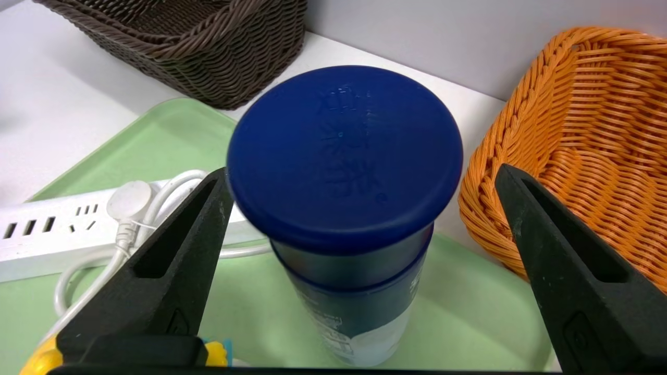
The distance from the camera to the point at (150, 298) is 67 millimeters.
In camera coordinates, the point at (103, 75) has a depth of 403 millimeters.
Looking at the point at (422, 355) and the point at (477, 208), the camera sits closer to the point at (477, 208).
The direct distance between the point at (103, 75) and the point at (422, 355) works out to 455 millimeters.
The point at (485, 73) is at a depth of 312 millimeters.
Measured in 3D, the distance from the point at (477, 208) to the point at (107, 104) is 397 millimeters.
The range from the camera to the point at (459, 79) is 334 millimeters.
